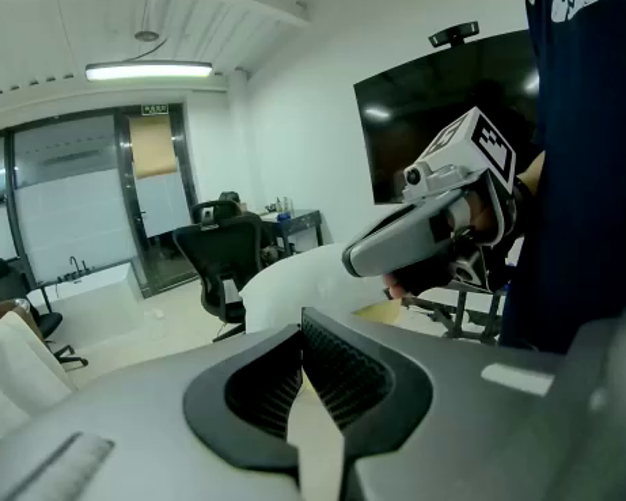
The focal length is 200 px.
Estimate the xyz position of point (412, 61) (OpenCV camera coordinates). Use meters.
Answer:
(0.496, -0.868, 0.671)

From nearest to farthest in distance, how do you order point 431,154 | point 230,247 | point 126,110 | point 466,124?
1. point 466,124
2. point 431,154
3. point 230,247
4. point 126,110

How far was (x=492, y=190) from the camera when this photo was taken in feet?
0.412

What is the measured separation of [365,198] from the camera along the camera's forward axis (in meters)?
1.658

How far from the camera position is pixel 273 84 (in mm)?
1857

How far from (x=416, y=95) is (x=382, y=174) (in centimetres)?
43.6

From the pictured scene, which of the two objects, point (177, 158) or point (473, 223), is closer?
point (473, 223)

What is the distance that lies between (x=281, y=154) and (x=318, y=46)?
3.975 feet

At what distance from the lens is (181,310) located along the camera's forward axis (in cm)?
211.3

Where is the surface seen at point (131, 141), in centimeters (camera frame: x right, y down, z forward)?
(-238.7, -131.8, 185.3)

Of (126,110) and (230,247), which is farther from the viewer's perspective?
(126,110)

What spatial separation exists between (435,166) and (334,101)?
1.767 metres

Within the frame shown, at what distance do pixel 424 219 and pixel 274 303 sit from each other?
1.583 feet

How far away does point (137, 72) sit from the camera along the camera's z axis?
3.246ft

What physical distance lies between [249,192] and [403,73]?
7.702ft

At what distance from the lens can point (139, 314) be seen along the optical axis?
1.789 meters

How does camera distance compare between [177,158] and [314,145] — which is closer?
[314,145]

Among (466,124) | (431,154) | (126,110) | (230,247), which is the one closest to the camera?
(466,124)

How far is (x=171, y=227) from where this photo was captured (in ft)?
8.222

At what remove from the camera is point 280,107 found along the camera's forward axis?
1.928 meters

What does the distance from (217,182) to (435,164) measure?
2887 millimetres

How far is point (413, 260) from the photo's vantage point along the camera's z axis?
0.151m

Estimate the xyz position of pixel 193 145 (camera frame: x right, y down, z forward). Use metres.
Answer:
(-1.578, -1.329, 2.203)
